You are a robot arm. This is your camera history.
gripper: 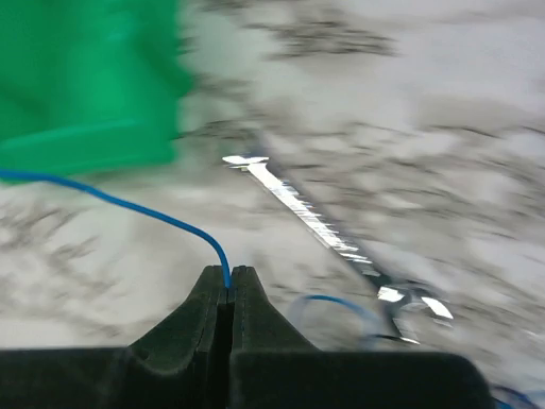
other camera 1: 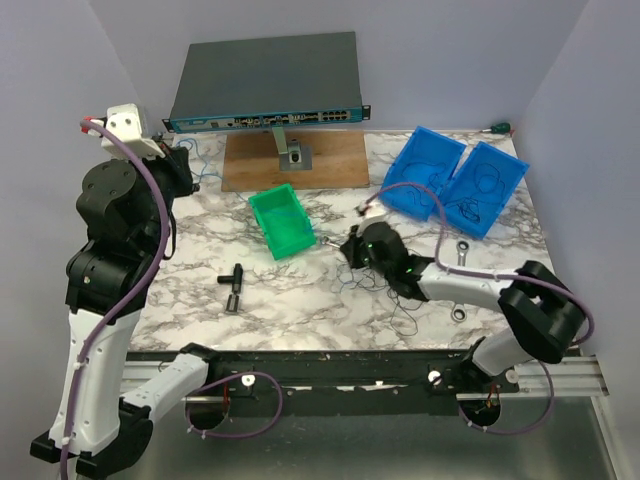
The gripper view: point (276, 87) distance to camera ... 250 mm.
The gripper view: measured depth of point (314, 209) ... 228 mm.
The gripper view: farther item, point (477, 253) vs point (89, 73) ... Point (89, 73).
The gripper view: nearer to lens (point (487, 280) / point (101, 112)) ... Point (487, 280).
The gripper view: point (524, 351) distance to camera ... 192 mm.
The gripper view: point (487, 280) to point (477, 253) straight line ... 14 mm.
